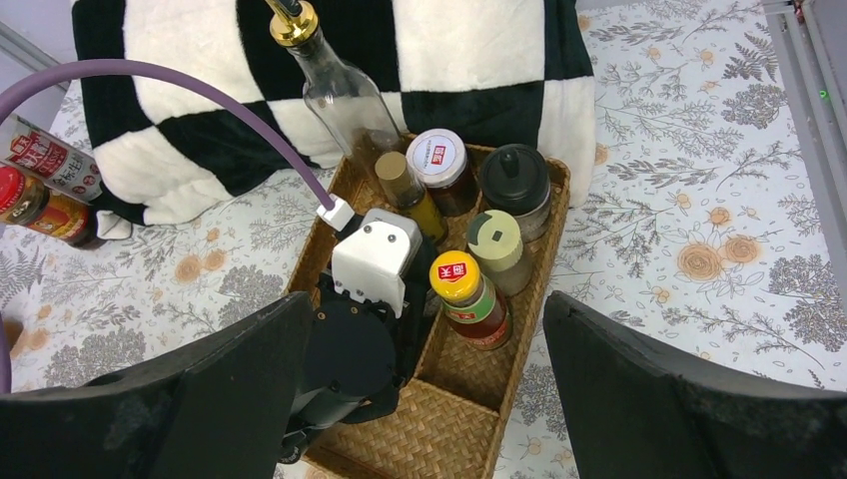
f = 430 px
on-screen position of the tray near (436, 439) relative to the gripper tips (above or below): below
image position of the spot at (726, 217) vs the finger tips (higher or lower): higher
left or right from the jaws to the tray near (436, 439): right
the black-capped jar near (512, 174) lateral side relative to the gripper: right
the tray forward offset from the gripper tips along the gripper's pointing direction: 44 mm
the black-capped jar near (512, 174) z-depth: 378 mm
